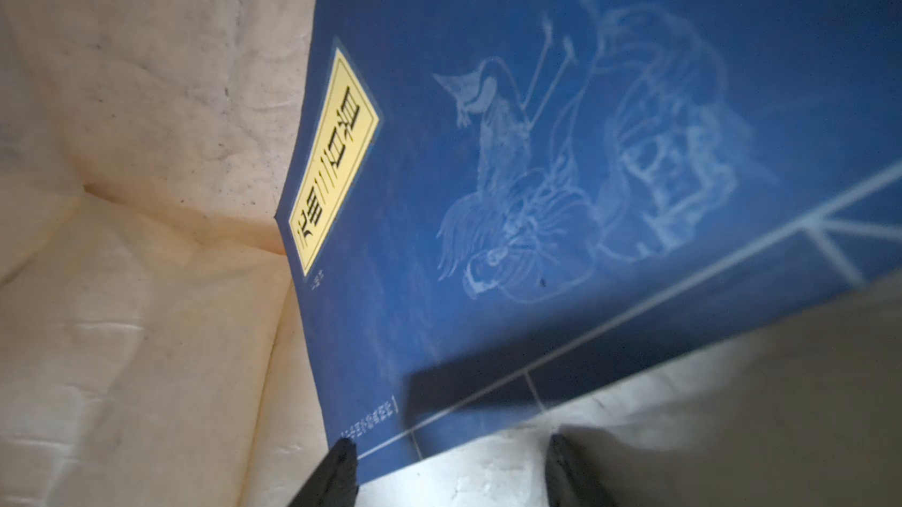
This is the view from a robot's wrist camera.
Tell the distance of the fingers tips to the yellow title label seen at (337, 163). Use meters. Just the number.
0.095

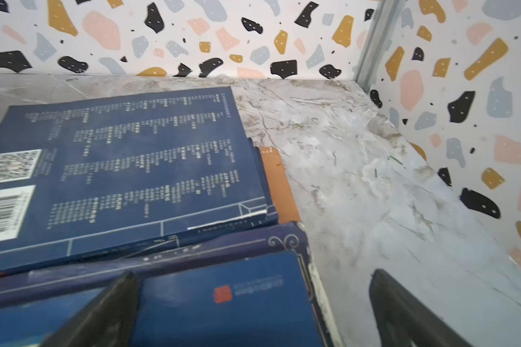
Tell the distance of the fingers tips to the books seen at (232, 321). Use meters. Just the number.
0.017

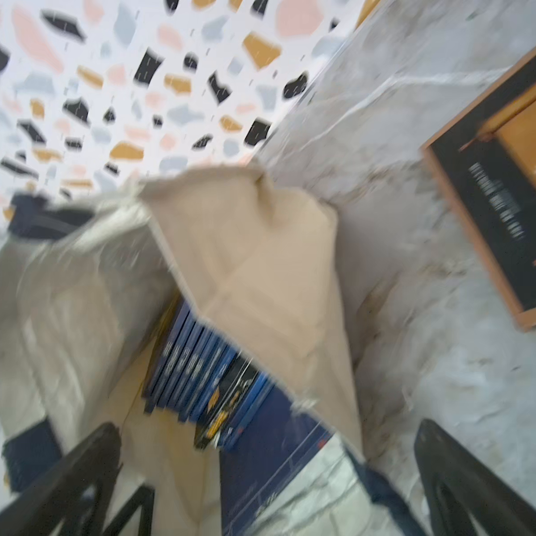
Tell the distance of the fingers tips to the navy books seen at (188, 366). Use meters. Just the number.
0.251

